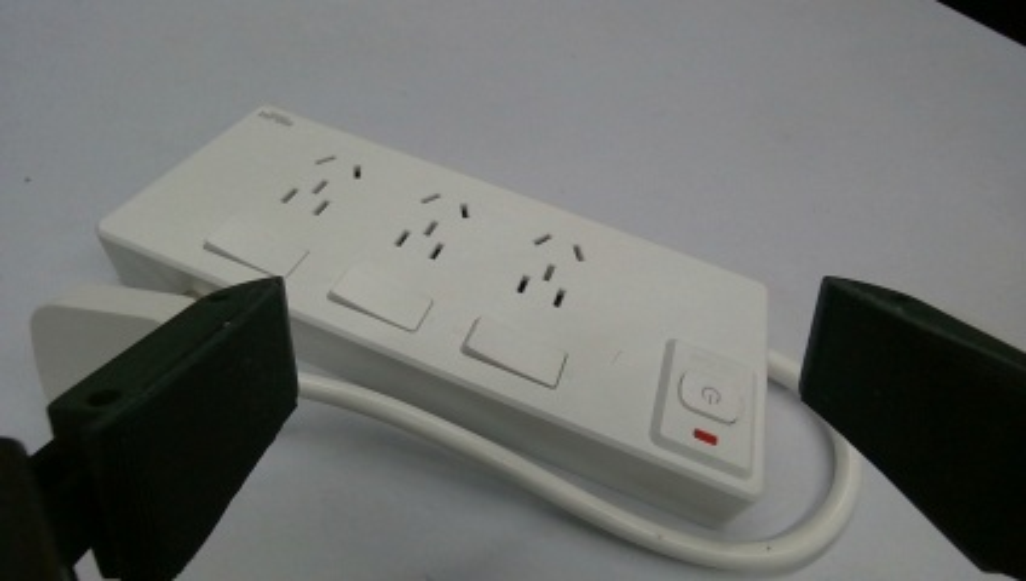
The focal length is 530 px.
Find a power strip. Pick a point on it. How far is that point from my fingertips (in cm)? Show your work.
Where the fingertips would meet: pixel (560, 320), depth ≈ 11.2 cm
Power strip: pixel (485, 301), depth ≈ 16.5 cm
Forward = object depth − fingertip depth = 16.5 − 11.2 = 5.3 cm
Right of the fingertips ≈ -1.9 cm
Down from the fingertips ≈ -0.3 cm
Straight-line distance = √(forward² + right² + down²) = √(5.3² + (-1.9)² + (-0.3)²) = 5.6 cm
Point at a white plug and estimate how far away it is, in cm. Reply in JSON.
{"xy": [83, 328], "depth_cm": 12.8}
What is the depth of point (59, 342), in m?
0.13
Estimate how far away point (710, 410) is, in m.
0.15
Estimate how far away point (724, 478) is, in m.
0.14
